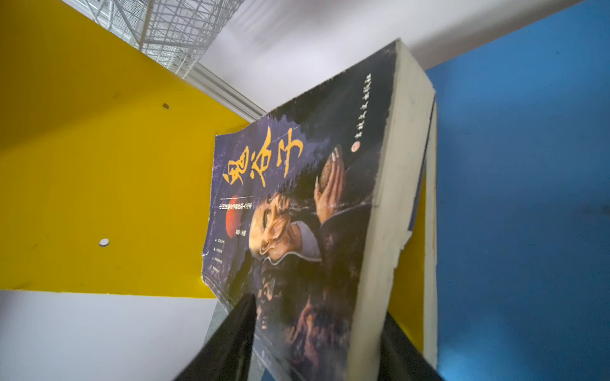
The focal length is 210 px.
The TCP must translate sideways to align with the book, by 7 mm to the right.
In the gripper frame, the vertical correction needed to align with the book is 48 mm up.
The distance from the camera to the book is 97 mm.
